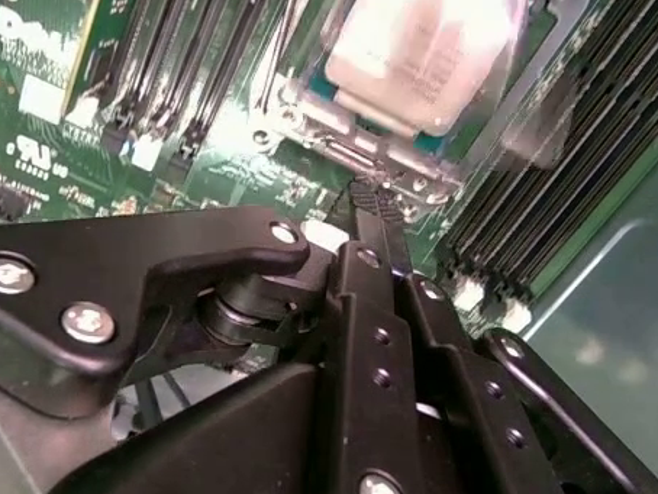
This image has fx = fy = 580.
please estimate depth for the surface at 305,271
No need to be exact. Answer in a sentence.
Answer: The z-distance from the camera to the surface at 305,271 is 12cm.
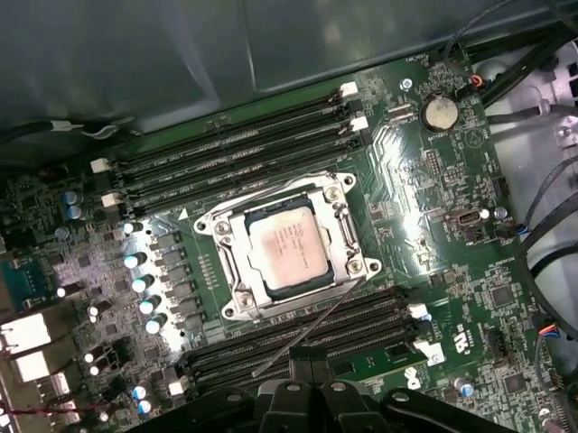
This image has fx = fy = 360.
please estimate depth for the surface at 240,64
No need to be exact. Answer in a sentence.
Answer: The z-distance from the camera to the surface at 240,64 is 16cm.
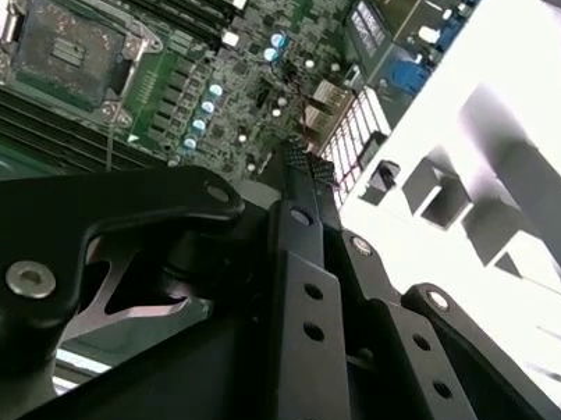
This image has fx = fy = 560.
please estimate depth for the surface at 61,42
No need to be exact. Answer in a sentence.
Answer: The z-distance from the camera to the surface at 61,42 is 33cm.
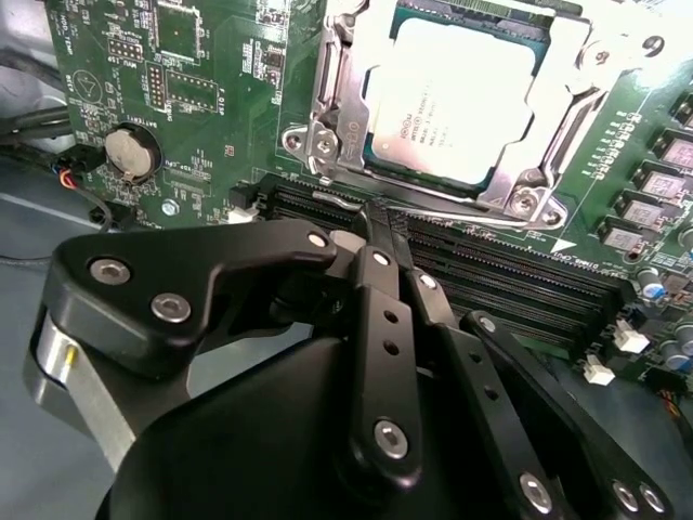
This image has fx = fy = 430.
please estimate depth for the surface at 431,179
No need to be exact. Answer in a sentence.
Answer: The z-distance from the camera to the surface at 431,179 is 15cm.
